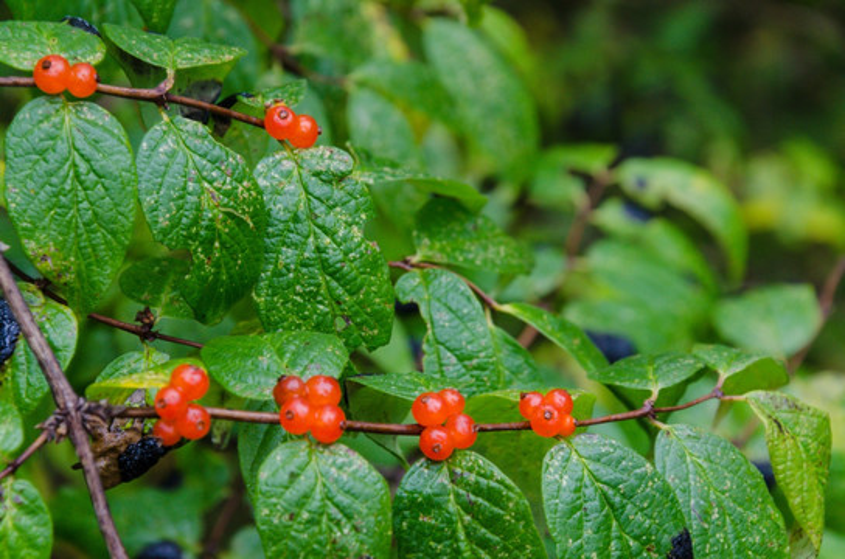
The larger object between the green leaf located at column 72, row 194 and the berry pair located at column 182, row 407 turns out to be the green leaf.
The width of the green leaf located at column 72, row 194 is 26 millimetres.
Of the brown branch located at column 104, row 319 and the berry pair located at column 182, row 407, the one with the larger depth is the brown branch.
